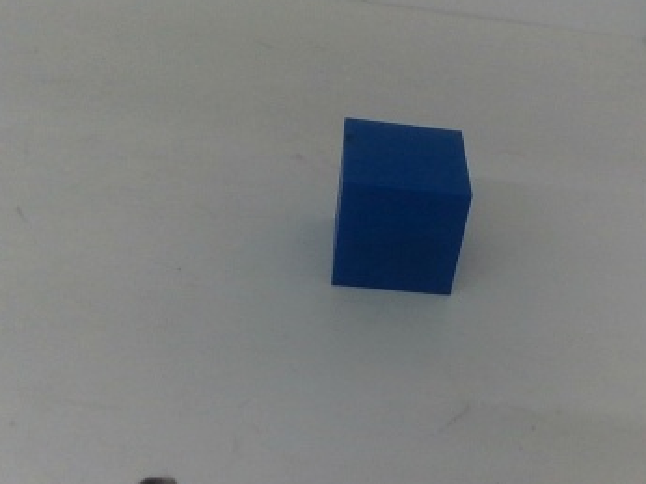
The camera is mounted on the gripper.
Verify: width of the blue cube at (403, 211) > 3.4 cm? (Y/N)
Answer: Y
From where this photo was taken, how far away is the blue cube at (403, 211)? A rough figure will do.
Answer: 33 cm
